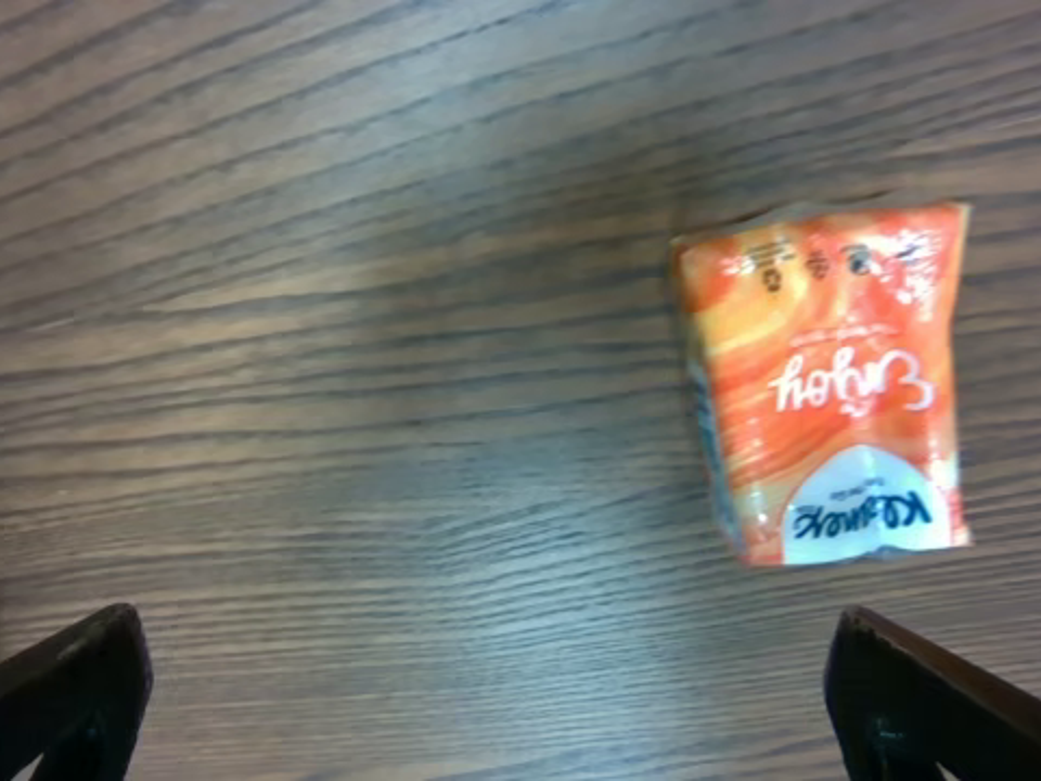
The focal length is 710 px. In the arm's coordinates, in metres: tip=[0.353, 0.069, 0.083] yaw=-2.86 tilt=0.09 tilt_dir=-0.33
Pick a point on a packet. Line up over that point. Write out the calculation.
Packet: at (820, 291)
Where the gripper would land: (512, 394)
Error right in the image ≈ 0.060 m
Error up in the image ≈ 0.035 m
Image right, in the arm's axes = (cos(yaw), sin(yaw)) = (cos(-2.86), sin(-2.86)) = (-0.961, -0.278)
Image up, in the arm's axes = (-sin(yaw), cos(yaw)) = (0.278, -0.961)
Move = error right * image right + error up * image up = 0.060 * (-0.961, -0.278) + 0.035 * (0.278, -0.961) = (-0.048, -0.050) m
Target = tip + move = (0.353, 0.069) + (-0.048, -0.050) = (0.305, 0.019) m
Length of the move = sqrt((-0.048)^2 + (-0.050)^2) = 0.069 m
Lined up before the move (within 0.02 m)? 0.069 >= 0.02, so no
